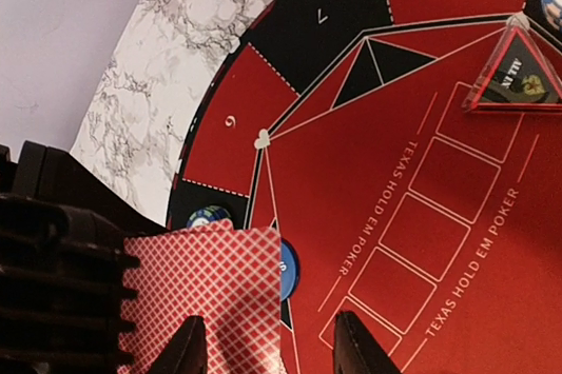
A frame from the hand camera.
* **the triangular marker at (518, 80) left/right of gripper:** right
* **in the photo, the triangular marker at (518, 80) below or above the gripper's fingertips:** above
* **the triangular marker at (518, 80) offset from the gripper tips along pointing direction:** 10.7 centimeters
